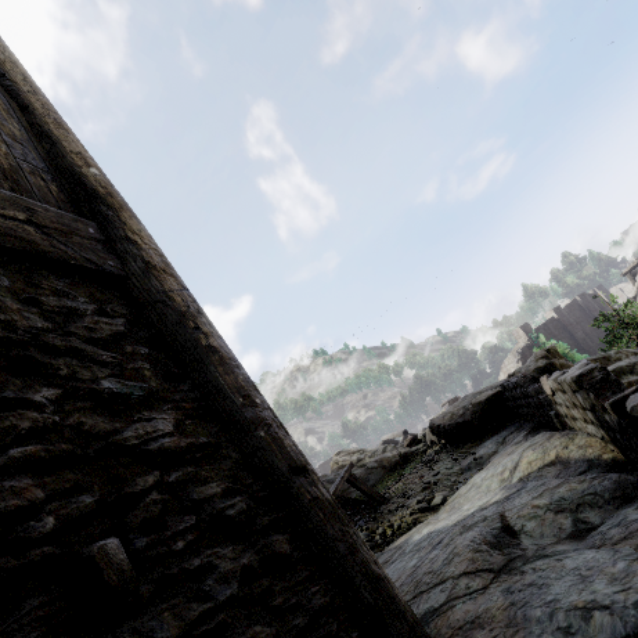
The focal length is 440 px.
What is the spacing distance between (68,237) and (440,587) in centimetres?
303

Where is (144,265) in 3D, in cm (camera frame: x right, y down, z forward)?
(-103, -30, 260)

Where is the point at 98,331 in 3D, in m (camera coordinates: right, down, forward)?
(-1.04, 0.07, 2.04)

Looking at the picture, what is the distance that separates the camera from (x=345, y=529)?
222cm

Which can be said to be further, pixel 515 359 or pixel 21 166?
pixel 515 359

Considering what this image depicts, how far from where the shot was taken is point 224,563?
158cm

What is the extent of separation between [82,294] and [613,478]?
135 inches

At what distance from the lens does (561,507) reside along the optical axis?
2.99 meters

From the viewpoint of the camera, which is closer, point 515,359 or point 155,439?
point 155,439

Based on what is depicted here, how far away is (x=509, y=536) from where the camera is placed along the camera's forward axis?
2952 mm

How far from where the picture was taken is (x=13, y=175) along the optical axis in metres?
2.37

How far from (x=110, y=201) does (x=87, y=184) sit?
157 mm

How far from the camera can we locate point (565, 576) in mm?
2084

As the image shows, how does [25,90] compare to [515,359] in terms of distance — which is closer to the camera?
[25,90]

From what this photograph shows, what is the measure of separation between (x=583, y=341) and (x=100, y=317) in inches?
2045

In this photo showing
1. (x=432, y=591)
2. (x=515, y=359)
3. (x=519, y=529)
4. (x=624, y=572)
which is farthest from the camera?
(x=515, y=359)

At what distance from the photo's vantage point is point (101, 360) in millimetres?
1905

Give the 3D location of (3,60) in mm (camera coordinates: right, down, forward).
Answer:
(-2154, -1737, 3103)

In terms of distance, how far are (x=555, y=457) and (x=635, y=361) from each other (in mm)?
5547

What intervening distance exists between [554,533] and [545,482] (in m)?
1.08

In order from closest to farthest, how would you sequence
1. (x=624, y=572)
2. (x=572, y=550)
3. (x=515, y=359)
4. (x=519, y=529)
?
(x=624, y=572) < (x=572, y=550) < (x=519, y=529) < (x=515, y=359)

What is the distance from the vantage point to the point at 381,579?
2146 millimetres

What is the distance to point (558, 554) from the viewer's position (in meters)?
2.41
